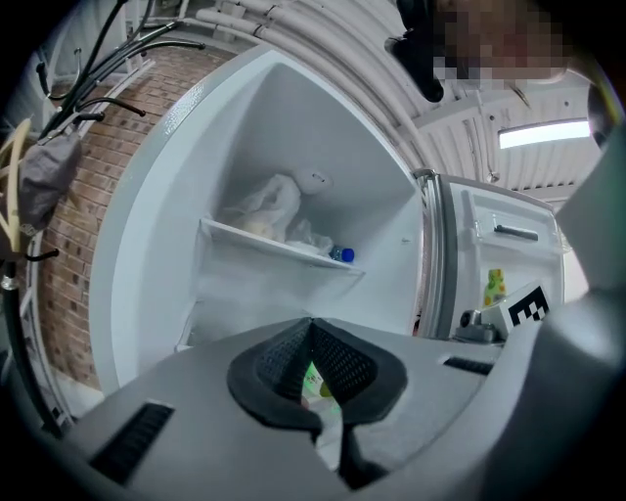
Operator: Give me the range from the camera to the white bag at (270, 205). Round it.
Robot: roughly 36 centimeters
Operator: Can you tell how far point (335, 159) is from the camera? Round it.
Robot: roughly 29 centimeters
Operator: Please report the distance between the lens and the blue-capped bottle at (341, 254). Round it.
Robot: roughly 43 centimeters
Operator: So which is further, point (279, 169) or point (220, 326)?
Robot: point (220, 326)
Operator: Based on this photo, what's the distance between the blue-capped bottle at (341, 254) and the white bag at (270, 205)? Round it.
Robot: roughly 24 centimeters
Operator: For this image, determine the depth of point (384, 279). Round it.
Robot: roughly 35 centimeters
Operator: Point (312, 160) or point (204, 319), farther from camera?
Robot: point (204, 319)
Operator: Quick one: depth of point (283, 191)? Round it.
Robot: roughly 34 centimeters
